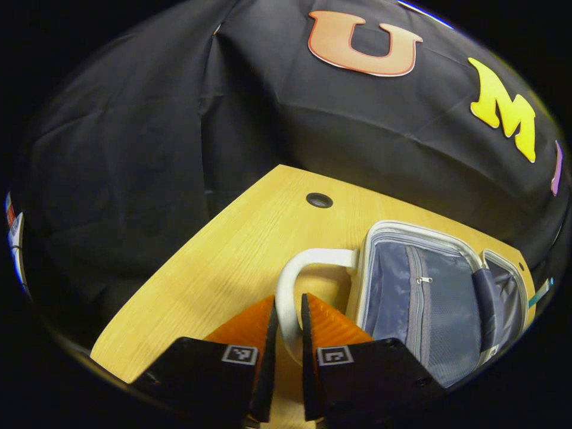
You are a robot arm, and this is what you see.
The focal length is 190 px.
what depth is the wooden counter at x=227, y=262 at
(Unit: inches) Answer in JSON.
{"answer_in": 7.9}
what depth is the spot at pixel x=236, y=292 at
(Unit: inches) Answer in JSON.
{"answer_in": 6.8}
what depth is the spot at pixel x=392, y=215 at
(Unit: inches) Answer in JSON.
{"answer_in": 13.5}
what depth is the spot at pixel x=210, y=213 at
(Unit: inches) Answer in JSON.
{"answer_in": 21.1}
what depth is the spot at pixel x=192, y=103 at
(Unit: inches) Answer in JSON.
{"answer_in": 12.8}
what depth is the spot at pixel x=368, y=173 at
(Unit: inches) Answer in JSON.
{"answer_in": 16.0}
